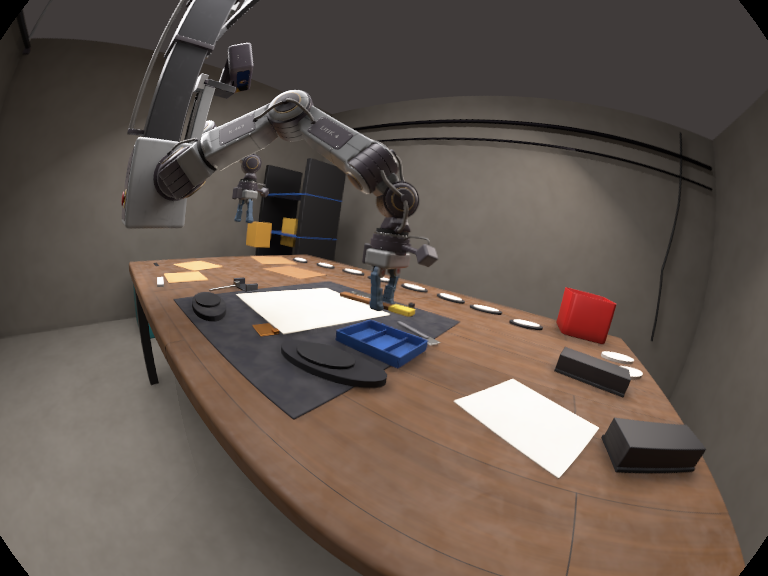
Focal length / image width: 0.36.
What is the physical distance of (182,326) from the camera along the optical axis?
1.813 feet

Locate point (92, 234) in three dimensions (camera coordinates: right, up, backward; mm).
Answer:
(-2522, 463, -1383)

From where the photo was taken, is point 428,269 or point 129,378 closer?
point 129,378

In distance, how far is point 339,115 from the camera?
10.584 feet

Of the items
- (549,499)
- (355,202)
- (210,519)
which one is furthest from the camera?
(355,202)

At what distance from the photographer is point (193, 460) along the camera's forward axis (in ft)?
2.722

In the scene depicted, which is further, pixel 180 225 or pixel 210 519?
pixel 210 519

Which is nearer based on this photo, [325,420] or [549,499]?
[549,499]

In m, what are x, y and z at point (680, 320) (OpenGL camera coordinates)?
(2.593, -0.284, -1.384)

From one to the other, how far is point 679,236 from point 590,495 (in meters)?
2.615

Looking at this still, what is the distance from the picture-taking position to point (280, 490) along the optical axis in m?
0.233

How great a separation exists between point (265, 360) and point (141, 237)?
2.480 meters

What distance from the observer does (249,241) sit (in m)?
2.287

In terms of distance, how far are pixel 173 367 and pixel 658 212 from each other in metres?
3.059

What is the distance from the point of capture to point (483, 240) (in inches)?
95.19

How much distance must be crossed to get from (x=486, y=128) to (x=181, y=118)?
8.458ft

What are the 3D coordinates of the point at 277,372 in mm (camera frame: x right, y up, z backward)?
(-196, -156, -466)

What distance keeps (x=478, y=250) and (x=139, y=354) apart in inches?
117.47

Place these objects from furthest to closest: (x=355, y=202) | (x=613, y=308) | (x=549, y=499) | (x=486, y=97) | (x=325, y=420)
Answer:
(x=355, y=202) → (x=486, y=97) → (x=613, y=308) → (x=325, y=420) → (x=549, y=499)

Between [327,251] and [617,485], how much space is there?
2.761 meters

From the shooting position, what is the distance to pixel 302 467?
273mm

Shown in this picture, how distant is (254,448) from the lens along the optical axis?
282mm

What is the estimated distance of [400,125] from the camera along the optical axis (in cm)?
267.4
